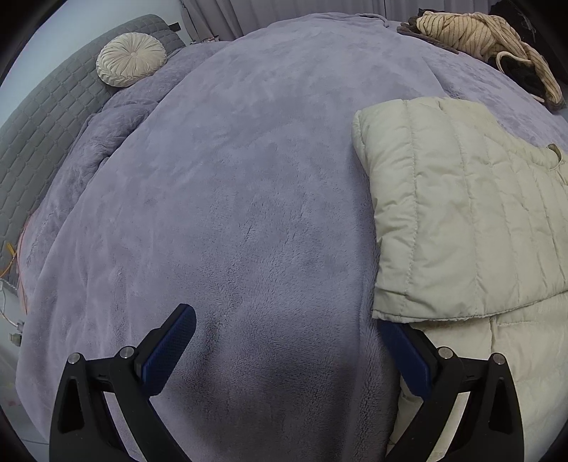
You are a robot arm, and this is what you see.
I want to know how far pixel (294, 143) is from pixel (313, 424). Use mm. -> Roughly 218 mm in a straight line.
What distance separates pixel (294, 143) from the camera in mm? -> It's roughly 187 mm from the lens.
Check whether the distance from the camera to pixel (158, 339) exceeds 50 mm. -> Yes
